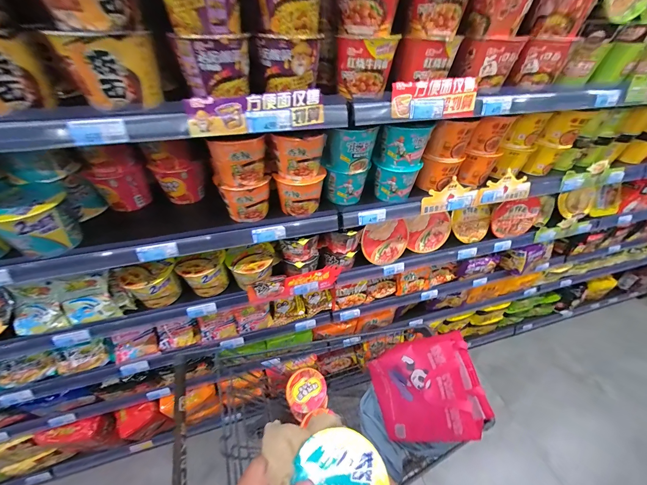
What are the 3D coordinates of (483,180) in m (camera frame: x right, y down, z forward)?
(0.501, -0.194, 0.854)

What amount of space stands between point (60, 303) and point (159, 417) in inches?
24.91

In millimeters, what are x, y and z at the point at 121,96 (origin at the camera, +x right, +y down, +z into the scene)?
(-325, -236, 440)

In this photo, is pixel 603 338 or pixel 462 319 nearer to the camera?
pixel 462 319

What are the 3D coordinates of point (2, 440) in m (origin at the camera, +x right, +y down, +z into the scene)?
(-1.080, 0.667, 0.919)

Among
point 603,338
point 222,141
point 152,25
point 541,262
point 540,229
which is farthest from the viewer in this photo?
point 603,338

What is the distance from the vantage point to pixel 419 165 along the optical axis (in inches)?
28.44

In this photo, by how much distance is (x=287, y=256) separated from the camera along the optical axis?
32.06 inches

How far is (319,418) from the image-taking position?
0.471m

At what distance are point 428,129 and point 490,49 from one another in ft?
0.604

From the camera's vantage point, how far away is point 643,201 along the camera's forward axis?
120.4 centimetres

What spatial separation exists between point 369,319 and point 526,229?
714 mm

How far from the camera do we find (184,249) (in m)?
0.652

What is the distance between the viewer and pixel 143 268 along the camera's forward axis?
0.730m

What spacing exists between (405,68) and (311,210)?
1.227 ft

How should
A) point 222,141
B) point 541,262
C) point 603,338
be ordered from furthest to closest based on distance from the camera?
point 603,338 > point 541,262 > point 222,141

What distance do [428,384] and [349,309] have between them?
36.2 cm

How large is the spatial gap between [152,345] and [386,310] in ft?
2.883

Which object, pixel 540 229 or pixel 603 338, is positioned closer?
pixel 540 229

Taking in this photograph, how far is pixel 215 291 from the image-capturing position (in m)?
0.811

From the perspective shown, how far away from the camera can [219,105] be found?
483 mm

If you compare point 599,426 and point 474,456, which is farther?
point 599,426

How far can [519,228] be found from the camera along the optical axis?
1.052 m
